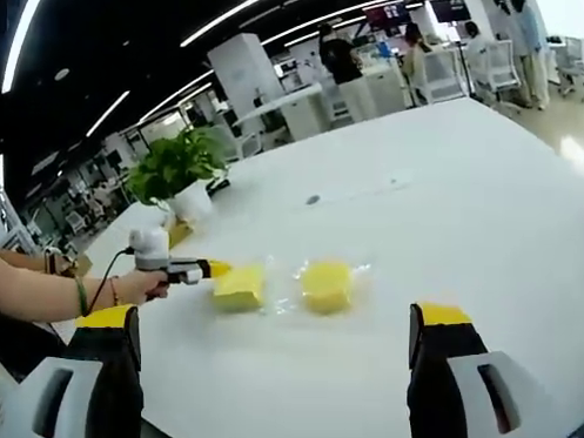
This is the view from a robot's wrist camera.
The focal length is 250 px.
> From the camera, how far is the spot at pixel 391,334? Tell me briefly.
Roughly 0.9 ft.
> From the camera, how far is the square block at 237,289? Tell me briefly.
Roughly 1.4 ft.
> From the camera, how far is the spot at pixel 257,168? Tell me briefly.
Roughly 3.5 ft.
